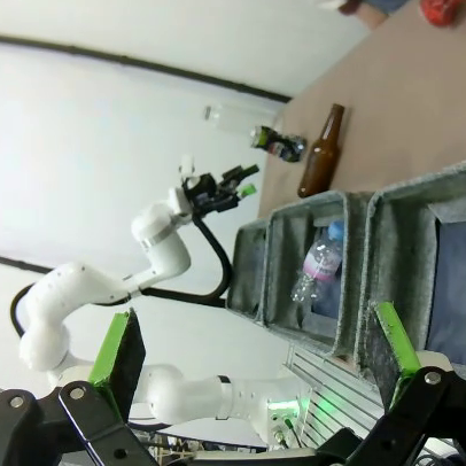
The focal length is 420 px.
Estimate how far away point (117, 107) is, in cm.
159.3
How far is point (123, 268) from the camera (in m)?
1.449
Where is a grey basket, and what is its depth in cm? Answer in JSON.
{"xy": [295, 224], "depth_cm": 75.5}
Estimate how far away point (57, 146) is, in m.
1.486
